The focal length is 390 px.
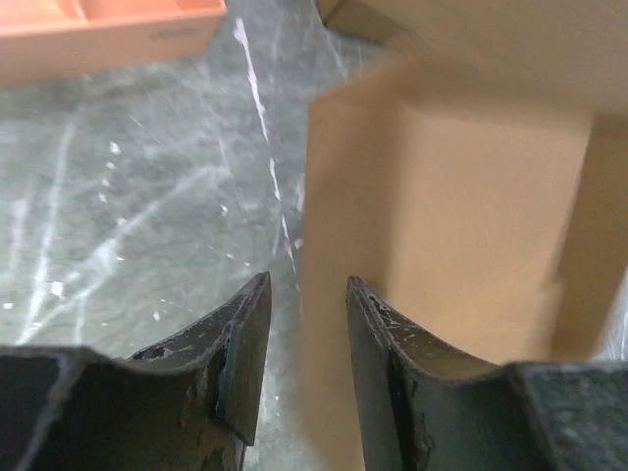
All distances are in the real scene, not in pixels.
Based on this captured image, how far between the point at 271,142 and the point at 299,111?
1.67 inches

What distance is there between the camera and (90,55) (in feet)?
0.67

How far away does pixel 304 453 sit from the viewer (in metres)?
0.24

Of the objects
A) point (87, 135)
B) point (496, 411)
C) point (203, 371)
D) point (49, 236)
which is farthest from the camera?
point (87, 135)

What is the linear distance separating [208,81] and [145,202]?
0.10 metres

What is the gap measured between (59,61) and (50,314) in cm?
12.8

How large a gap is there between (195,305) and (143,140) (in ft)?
0.33

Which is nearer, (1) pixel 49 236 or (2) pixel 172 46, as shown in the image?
(1) pixel 49 236

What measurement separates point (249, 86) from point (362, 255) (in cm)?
17.1

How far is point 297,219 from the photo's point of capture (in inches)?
10.81

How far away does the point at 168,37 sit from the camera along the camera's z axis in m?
0.22

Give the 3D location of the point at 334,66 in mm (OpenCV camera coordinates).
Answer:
(18, -149, 332)

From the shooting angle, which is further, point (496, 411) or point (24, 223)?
point (24, 223)

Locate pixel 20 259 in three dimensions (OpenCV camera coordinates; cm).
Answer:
(-13.9, 1.0, 18.0)

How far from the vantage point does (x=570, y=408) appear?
0.118 ft

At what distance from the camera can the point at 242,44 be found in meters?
0.28

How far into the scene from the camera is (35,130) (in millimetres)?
196

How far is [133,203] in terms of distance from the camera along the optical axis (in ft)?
0.70

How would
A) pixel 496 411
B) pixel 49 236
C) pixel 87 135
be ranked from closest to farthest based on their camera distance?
pixel 496 411, pixel 49 236, pixel 87 135

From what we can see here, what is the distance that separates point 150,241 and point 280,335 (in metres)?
0.10

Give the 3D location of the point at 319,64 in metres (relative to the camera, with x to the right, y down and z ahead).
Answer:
(0.005, -0.147, 0.323)

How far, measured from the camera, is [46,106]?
20.1cm

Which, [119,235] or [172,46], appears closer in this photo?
[119,235]
